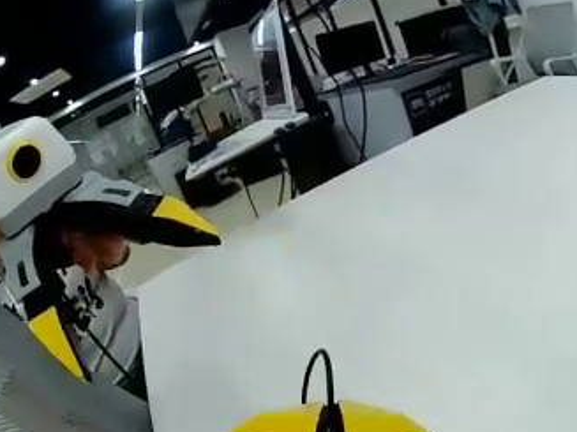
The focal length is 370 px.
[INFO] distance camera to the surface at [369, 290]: 0.333 m
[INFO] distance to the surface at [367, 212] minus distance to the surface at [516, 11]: -1.269 m
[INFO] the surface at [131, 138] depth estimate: 4.801 m
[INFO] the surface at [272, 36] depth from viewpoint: 0.721 m
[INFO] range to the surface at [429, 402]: 0.198 m
